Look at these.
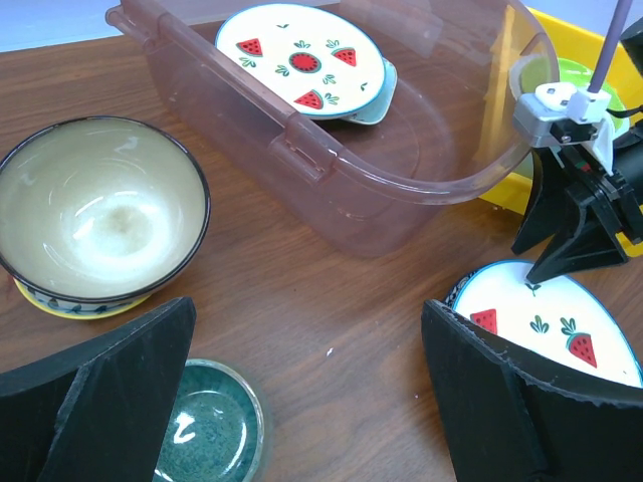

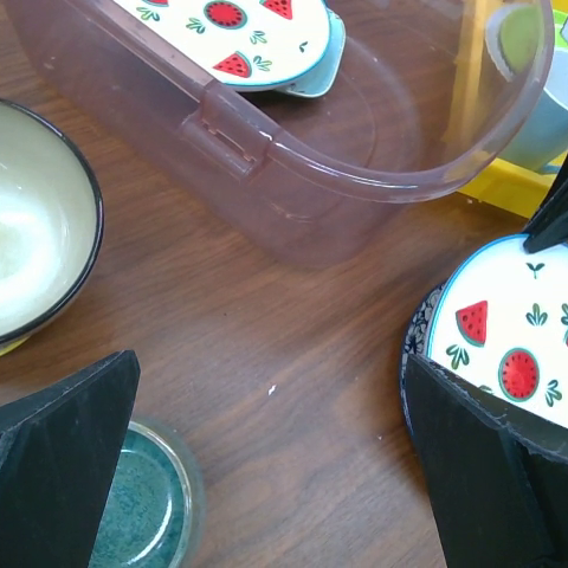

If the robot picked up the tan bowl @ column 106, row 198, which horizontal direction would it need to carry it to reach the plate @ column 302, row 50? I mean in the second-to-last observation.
right

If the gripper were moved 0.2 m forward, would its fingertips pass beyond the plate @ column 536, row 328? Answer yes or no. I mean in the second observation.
yes

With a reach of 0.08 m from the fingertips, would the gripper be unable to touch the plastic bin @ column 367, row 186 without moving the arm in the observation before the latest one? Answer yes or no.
yes

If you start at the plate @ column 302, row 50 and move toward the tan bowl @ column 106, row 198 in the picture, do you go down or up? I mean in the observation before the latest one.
down

